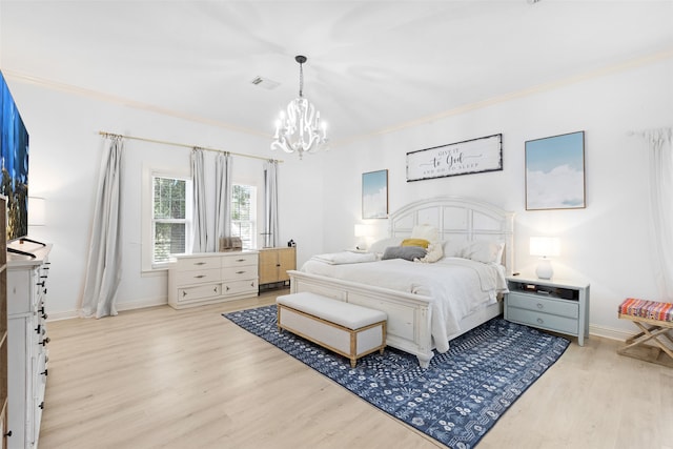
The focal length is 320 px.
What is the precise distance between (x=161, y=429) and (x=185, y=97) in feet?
12.5

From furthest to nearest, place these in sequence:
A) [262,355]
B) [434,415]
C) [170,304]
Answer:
1. [170,304]
2. [262,355]
3. [434,415]

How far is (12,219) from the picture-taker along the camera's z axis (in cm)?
200

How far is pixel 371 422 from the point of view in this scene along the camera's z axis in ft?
6.42

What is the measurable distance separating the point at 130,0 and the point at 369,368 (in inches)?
133

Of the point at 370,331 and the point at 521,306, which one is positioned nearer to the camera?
the point at 370,331

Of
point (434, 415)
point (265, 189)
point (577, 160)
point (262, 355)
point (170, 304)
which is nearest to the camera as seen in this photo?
point (434, 415)

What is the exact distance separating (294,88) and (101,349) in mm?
3424

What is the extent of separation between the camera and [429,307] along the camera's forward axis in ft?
8.63

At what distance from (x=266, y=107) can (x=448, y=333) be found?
3.69 meters

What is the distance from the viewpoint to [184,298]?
4500mm

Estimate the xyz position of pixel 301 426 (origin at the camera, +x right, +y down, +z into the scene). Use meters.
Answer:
(-0.21, 1.21, 1.92)

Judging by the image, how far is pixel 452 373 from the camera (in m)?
2.55

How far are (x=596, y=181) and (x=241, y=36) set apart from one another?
152 inches

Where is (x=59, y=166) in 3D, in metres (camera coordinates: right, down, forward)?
(-3.38, -0.71, 3.90)

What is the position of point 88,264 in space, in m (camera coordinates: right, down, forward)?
(-3.13, 0.51, 4.04)

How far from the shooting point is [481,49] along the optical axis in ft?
9.82

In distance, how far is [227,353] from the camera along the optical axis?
2945mm

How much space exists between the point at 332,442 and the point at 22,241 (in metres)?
2.70

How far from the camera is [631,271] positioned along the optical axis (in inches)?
127

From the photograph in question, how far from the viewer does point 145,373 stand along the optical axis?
256cm

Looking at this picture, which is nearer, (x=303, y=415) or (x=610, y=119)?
(x=303, y=415)

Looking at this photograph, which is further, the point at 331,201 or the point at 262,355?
the point at 331,201
